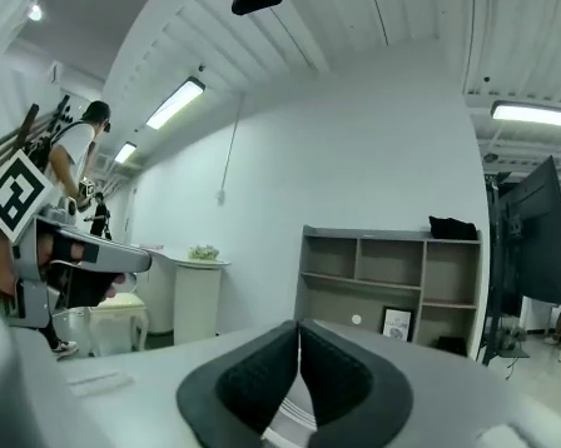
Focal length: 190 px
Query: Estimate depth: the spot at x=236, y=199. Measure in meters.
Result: 1.647 m
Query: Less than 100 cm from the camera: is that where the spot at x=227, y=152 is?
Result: No
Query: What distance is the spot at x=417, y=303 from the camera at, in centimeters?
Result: 72.0 cm
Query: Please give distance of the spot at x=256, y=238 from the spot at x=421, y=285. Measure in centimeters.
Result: 110.6 cm
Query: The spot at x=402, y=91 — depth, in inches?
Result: 37.5 in
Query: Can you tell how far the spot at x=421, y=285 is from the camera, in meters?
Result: 0.670 m
